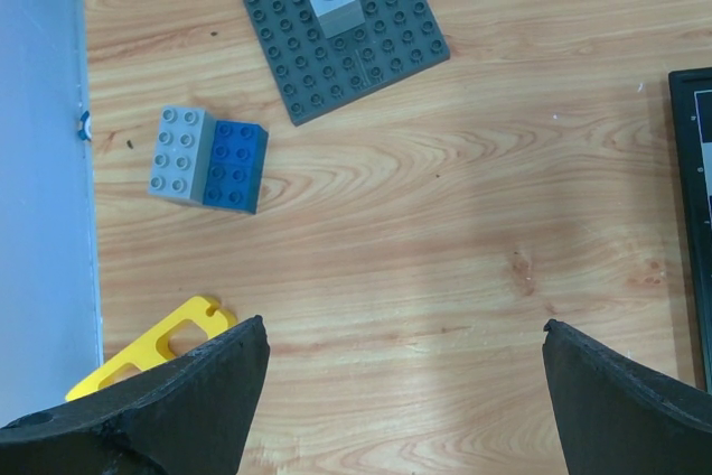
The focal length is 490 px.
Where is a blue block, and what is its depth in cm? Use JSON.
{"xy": [241, 139], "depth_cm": 35.1}
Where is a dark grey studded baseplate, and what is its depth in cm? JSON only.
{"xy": [333, 70], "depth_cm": 35.6}
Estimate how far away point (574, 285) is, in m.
0.34
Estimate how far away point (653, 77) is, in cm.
34.7
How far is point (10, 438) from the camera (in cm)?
5.9
